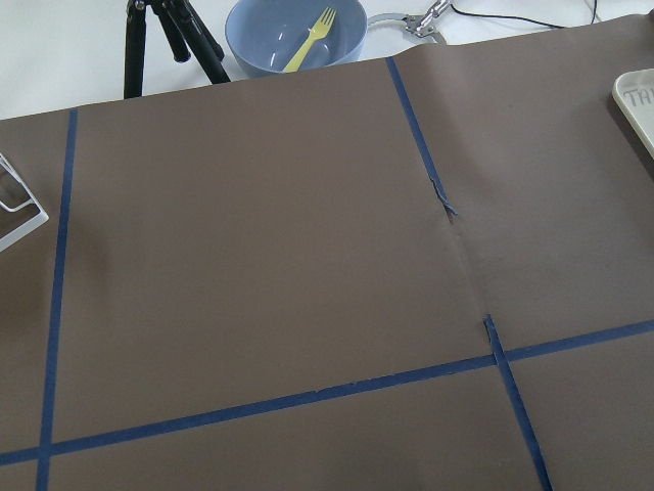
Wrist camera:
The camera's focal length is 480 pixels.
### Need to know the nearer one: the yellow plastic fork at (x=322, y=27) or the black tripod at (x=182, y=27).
black tripod

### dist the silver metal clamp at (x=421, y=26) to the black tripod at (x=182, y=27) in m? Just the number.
0.388

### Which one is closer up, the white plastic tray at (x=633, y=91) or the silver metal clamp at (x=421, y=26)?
white plastic tray

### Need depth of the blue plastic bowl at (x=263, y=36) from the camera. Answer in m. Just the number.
0.703

